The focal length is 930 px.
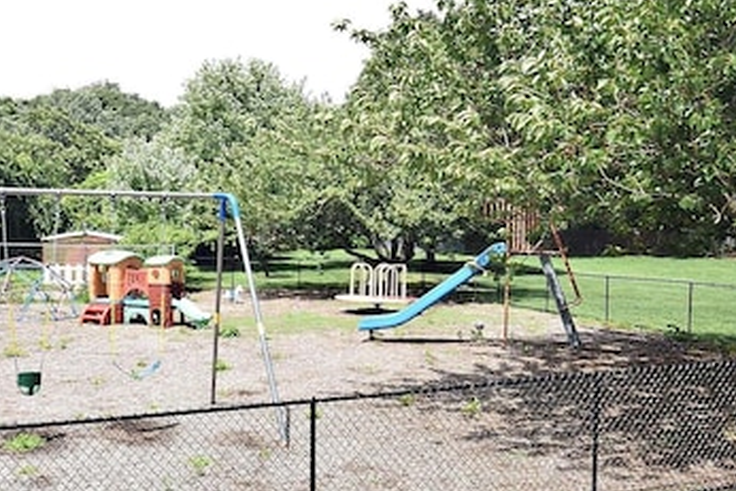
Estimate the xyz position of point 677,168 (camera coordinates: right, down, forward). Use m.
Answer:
(2.74, -0.69, 8.68)

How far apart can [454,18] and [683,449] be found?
5559mm

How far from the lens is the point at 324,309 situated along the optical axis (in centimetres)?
2460

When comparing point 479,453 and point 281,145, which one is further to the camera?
point 281,145

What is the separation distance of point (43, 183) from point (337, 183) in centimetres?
2525

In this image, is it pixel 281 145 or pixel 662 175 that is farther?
pixel 281 145

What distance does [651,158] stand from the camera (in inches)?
347

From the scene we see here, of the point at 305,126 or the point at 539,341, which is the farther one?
the point at 305,126

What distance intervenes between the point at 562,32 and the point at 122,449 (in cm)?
632

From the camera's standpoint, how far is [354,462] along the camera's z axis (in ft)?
30.2

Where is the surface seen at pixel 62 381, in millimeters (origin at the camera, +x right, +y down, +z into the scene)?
(-4547, 2035, 13404)

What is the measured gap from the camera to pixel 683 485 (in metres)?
8.81

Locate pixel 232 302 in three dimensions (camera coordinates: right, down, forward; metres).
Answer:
(-3.82, 1.62, 25.93)

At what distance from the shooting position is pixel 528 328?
2113cm

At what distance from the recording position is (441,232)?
26.3 metres

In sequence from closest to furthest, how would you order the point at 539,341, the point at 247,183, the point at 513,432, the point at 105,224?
the point at 513,432, the point at 539,341, the point at 247,183, the point at 105,224

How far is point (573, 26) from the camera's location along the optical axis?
9933 mm

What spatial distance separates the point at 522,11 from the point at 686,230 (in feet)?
10.3

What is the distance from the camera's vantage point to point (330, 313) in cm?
2356

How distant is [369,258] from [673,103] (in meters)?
21.9

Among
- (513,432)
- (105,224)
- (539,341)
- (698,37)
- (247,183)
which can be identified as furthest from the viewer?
(105,224)

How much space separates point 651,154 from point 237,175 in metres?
20.2

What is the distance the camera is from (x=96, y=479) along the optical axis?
8.37 metres
